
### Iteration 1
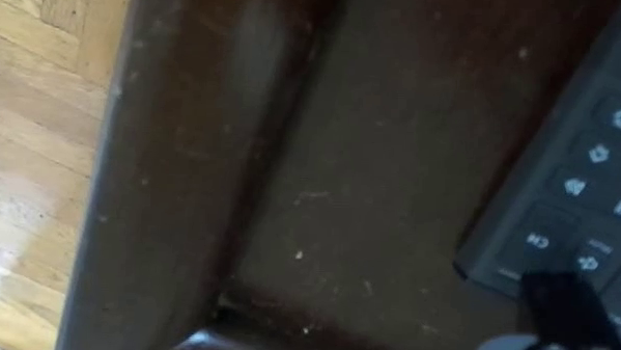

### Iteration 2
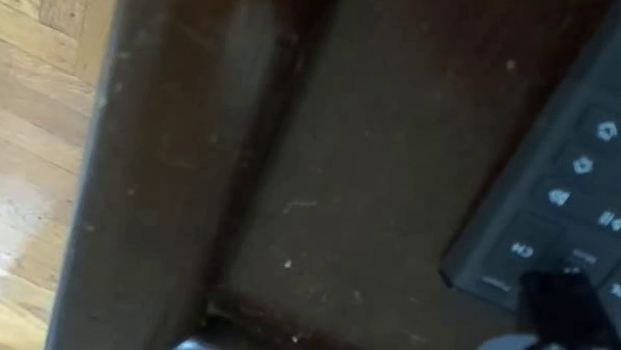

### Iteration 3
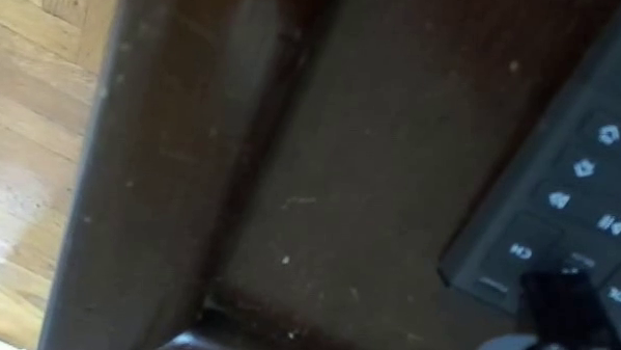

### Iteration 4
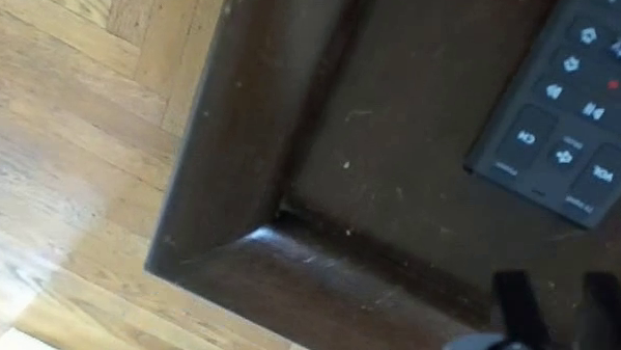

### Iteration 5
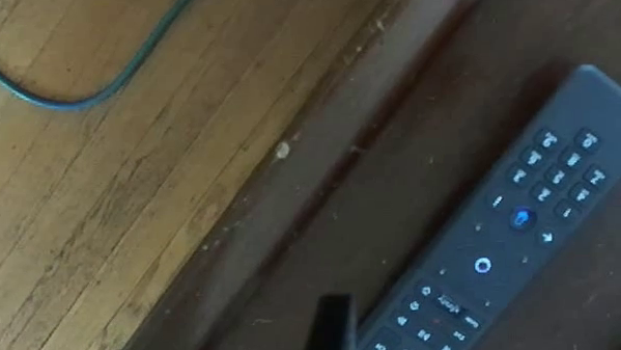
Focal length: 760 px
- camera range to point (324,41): 0.991 metres
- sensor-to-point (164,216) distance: 1.069 metres
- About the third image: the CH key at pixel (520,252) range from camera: 0.160 metres
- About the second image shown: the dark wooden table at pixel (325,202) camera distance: 0.190 metres
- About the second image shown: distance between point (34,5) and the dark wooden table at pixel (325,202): 0.904 metres
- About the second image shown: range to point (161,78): 0.152 metres
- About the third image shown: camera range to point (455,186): 0.177 metres
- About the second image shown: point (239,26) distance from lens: 0.152 metres
